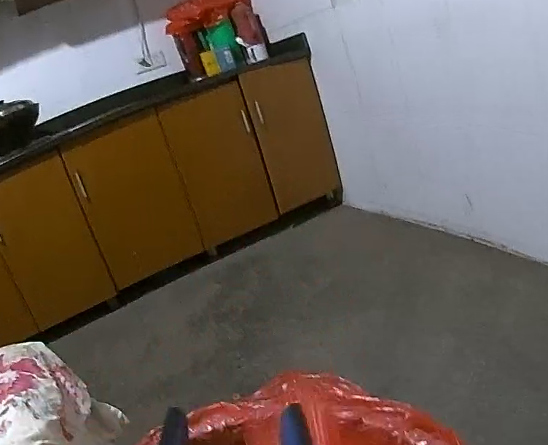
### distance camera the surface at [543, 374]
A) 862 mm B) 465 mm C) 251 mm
A

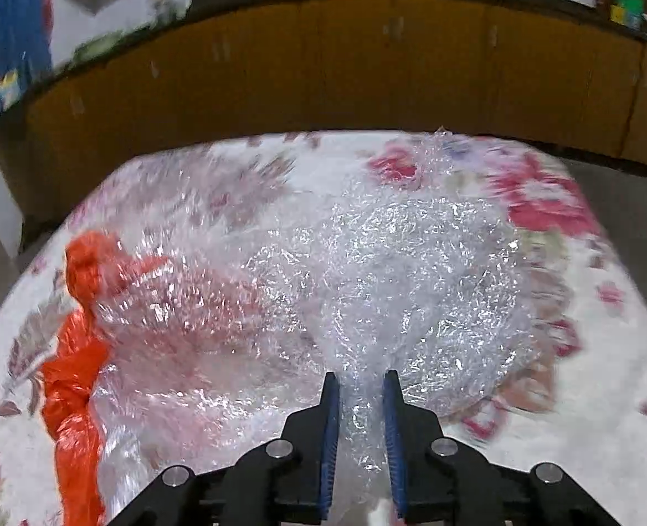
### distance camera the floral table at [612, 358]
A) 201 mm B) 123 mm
B

